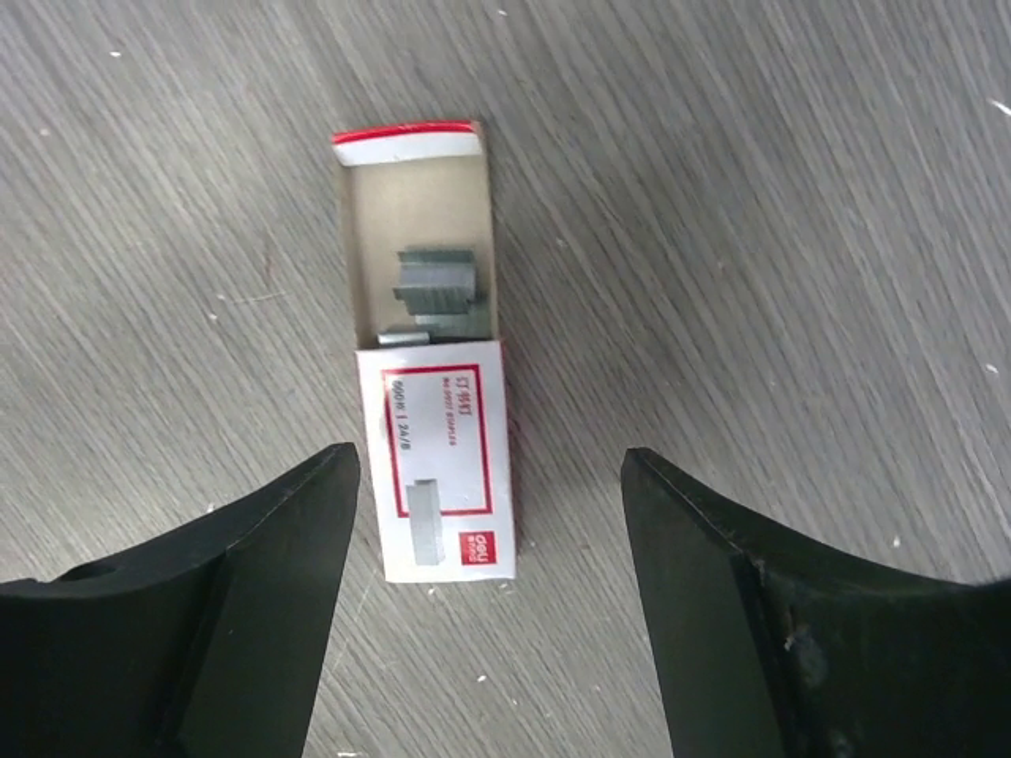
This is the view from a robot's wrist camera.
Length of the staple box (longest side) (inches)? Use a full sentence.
The true length of the staple box, not its pixel size, is 4.9 inches.
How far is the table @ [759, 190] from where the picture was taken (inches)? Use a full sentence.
The image puts the table at a depth of 6.2 inches.
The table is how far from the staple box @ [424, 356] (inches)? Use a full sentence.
The estimated distance from the table to the staple box is 3.8 inches.
